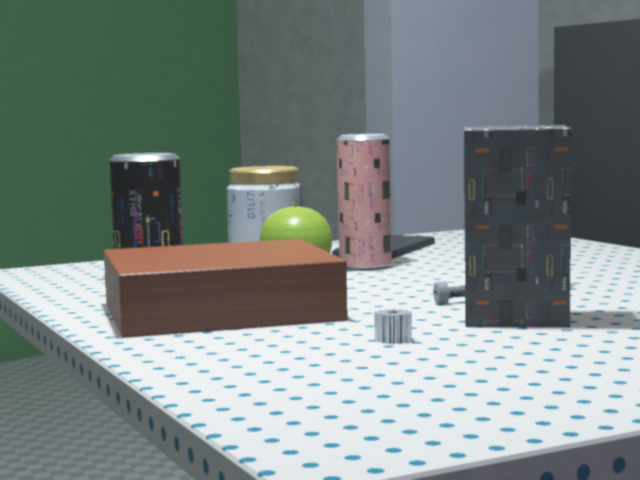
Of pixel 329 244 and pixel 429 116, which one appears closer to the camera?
pixel 329 244

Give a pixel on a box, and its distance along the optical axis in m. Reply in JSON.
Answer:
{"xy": [223, 287], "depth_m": 0.867}

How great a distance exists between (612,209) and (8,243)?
3.116 m

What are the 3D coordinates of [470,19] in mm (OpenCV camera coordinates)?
(325, -475, 2483)

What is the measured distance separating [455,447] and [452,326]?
0.977ft

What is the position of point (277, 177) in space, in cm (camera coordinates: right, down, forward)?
(-4.4, -6.5, 120.4)

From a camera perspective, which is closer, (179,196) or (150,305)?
(150,305)

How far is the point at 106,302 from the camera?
986mm

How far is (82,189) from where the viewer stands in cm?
437.2

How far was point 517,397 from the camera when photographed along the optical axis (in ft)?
2.173

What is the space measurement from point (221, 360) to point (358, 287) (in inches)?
11.70

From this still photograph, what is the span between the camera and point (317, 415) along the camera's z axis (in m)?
0.635

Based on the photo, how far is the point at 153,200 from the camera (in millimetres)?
1072

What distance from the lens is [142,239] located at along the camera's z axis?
107.5 centimetres

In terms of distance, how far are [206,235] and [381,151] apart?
3.723 meters

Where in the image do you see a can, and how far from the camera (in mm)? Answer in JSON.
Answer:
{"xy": [146, 200], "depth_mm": 1071}

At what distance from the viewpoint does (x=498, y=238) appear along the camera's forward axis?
0.849 metres

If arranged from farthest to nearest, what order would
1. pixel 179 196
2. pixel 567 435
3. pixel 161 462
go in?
1. pixel 161 462
2. pixel 179 196
3. pixel 567 435

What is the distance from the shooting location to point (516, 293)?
2.796 ft
